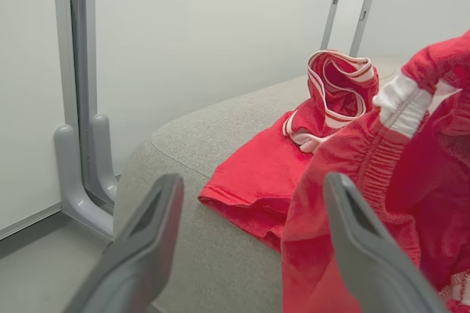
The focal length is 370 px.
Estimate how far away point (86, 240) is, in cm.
76.8
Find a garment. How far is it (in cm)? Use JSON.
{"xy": [246, 193], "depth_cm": 39.0}
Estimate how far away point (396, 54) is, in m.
1.401
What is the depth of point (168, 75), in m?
0.871
